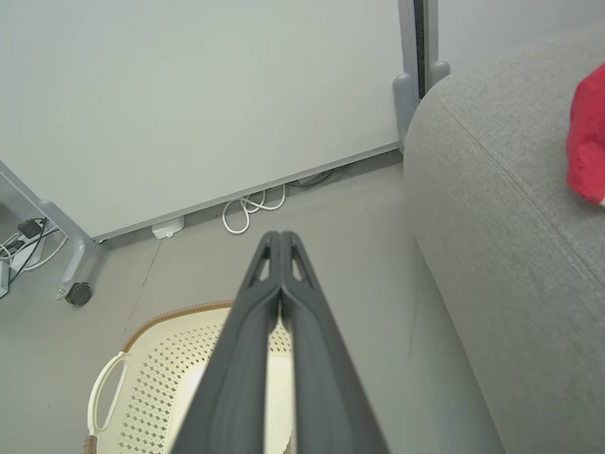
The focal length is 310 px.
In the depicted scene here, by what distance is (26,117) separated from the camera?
2.056 ft

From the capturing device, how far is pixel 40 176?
728 mm

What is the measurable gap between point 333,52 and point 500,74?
0.373 metres

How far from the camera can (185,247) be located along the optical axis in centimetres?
85.6

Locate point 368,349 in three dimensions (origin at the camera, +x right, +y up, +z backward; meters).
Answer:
(0.111, -0.208, -0.531)

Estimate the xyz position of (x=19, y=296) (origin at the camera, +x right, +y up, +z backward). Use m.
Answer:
(-0.930, -0.228, -0.925)

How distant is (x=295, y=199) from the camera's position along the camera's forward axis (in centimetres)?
86.9

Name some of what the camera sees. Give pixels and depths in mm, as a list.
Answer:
- basket (158,379): 513 mm
- seat (524,264): 227 mm

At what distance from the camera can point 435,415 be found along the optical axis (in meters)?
0.442

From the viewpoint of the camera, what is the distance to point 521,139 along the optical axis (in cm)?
26.7

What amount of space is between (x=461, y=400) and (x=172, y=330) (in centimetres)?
45.5

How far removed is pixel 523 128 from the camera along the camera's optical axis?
0.271 m

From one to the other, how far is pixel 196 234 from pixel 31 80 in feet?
1.674

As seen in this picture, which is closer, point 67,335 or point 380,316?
point 380,316

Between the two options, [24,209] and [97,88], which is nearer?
[97,88]

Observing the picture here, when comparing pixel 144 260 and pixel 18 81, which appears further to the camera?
pixel 144 260

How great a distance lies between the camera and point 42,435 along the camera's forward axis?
1.866 feet

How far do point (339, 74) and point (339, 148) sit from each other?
0.178m
